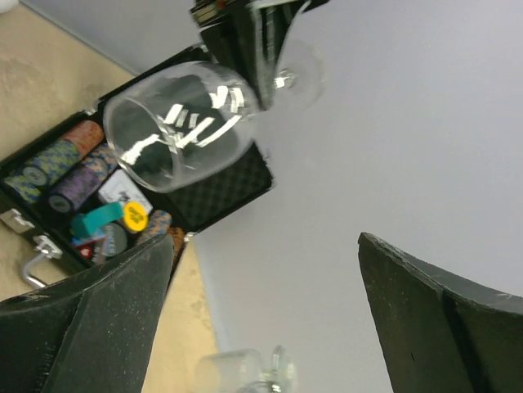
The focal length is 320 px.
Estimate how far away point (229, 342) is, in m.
0.71
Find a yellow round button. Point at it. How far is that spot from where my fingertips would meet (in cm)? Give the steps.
Where the fingertips would meet: pixel (264, 240), depth ≈ 14.9 cm
Yellow round button: pixel (135, 214), depth ≈ 52.8 cm
Forward = object depth - fingertip depth = 52.8 - 14.9 = 37.9 cm
Right of the fingertips ≈ -21.7 cm
Down from the fingertips ≈ 0.4 cm
Total distance = sqrt(forward^2 + right^2 + down^2) = sqrt(37.9^2 + (-21.7)^2 + 0.4^2) = 43.7 cm
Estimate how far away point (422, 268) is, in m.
0.10
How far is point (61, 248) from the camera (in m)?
0.39
